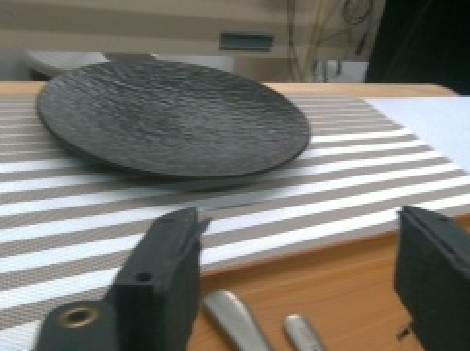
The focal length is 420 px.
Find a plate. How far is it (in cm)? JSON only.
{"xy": [169, 119], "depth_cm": 34.1}
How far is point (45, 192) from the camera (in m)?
0.249
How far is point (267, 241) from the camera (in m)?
0.252
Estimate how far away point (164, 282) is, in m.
0.074
